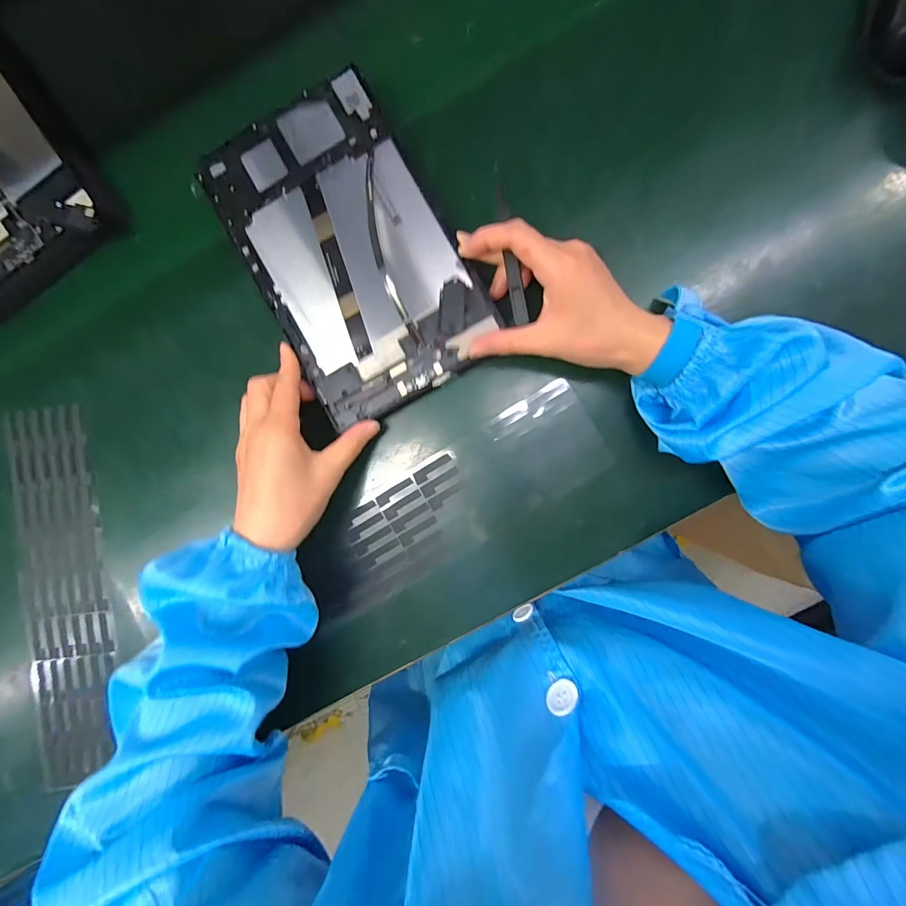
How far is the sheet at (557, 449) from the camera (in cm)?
32.7
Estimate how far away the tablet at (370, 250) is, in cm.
30.8
